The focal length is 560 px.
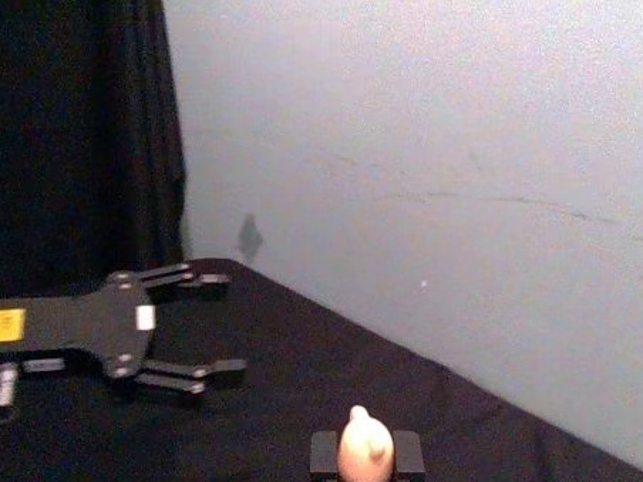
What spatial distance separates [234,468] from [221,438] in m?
0.039

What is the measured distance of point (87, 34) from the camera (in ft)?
2.861

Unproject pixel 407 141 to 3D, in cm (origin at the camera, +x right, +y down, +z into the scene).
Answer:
(8.2, -9.4, 53.5)

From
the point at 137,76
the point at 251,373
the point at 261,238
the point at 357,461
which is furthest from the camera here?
the point at 137,76

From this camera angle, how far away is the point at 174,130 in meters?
0.924

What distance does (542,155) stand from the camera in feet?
1.400

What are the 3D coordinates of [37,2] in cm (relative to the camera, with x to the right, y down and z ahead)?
(-40.4, -34.0, 82.3)

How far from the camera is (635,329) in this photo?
1.279 feet

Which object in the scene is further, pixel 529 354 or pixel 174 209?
pixel 174 209

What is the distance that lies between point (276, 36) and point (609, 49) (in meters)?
0.402

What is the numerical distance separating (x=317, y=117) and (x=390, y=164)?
4.82 inches

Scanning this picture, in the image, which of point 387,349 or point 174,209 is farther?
point 174,209

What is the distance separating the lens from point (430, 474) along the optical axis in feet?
1.288

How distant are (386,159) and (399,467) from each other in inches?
17.59

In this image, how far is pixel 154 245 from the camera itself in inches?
37.86

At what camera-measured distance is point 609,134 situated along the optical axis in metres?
0.384

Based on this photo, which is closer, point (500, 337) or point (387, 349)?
point (500, 337)

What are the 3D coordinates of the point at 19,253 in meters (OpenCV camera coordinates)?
(-0.467, 0.021, 0.874)

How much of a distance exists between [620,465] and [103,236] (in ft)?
2.711

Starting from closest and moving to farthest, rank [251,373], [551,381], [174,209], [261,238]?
1. [551,381]
2. [251,373]
3. [261,238]
4. [174,209]

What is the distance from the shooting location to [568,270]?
424 mm

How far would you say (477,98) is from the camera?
46.5 centimetres

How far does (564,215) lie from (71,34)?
2.505 ft
